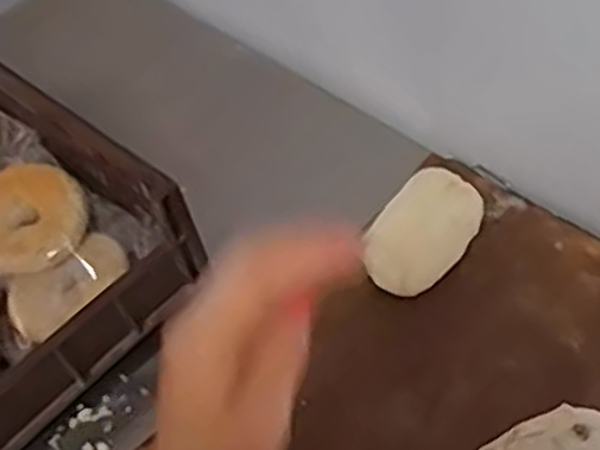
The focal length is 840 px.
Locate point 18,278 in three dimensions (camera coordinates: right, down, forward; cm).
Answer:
(-24.1, 4.8, 78.5)

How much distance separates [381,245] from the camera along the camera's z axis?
30.21 inches

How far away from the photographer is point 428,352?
740mm

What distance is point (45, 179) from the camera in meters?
0.802

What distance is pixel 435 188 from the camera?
0.787 meters

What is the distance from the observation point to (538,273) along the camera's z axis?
2.490 feet

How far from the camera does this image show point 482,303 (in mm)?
755

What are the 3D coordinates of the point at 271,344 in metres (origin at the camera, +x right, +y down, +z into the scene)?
(-0.009, 0.047, 0.335)

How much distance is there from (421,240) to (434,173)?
0.256 feet

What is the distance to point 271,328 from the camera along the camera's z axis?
33.5 cm

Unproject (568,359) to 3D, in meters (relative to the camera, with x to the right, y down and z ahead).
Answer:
(0.238, 0.119, 0.717)

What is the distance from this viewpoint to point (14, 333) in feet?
2.524

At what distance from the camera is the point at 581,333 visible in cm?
72.4
